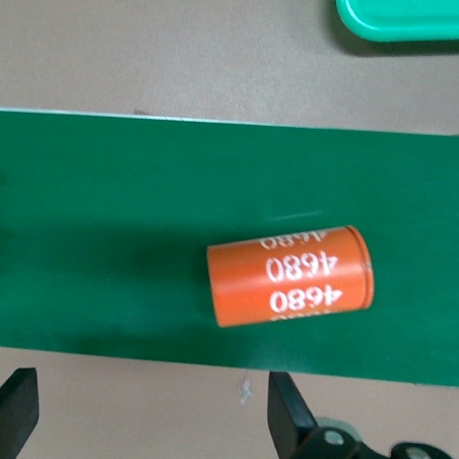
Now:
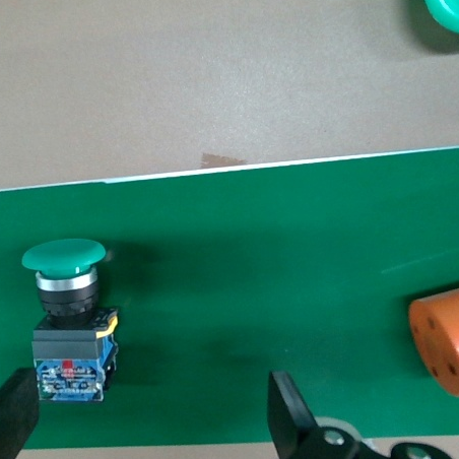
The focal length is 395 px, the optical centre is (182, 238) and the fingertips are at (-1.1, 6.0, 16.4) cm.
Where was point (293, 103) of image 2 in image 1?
[220, 76]
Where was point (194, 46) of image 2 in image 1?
[139, 9]
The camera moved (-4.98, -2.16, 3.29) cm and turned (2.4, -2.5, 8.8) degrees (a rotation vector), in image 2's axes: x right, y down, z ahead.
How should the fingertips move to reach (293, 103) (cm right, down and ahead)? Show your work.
Same point in image 1: (220, 76)
Lens distortion: small
With the camera's turn undone = (220, 76) rotated by (-2.4, 2.5, -8.8) degrees = (213, 89)
Parallax in x = 213 - 293 = -80 px
Pixels from centre = 213 - 182 = 31 px
Depth = (focal length * move right - pixels from centre * move ahead) / parallax = (395 * (-4.98) - 31 * 3.29) / (-80) = (-1967.1 - 101.99) / (-80) = -2069.09 / (-80) = 25.9 cm
Right of the camera ≈ 7.4 cm
Down from the camera ≈ -9.0 cm
From the fingertips = (right, down, depth) - fingertips = (7.4, -9.0, 25.9) - (-1.1, 6.0, 16.4) = (8.5, -15.0, 9.5) cm
Is that point where the fingertips would close? no
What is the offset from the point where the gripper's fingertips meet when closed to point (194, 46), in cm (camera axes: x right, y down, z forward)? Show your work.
Same point in image 1: (139, 9)
Lens distortion: small
With the camera's turn undone = (139, 9) rotated by (-2.4, 2.5, -8.8) degrees = (125, 39)
Parallax in x = 125 - 194 = -69 px
Pixels from centre = 125 - 182 = -57 px
Depth = (focal length * move right - pixels from centre * move ahead) / parallax = (395 * (-4.98) - (-57) * 3.29) / (-69) = (-1967.1 - (-187.53)) / (-69) = -1779.57 / (-69) = 25.8 cm
Right of the camera ≈ 0.8 cm
Down from the camera ≈ -12.7 cm
From the fingertips = (right, down, depth) - fingertips = (0.8, -12.7, 25.8) - (-1.1, 6.0, 16.4) = (1.9, -18.7, 9.4) cm
Is that point where the fingertips would close? no
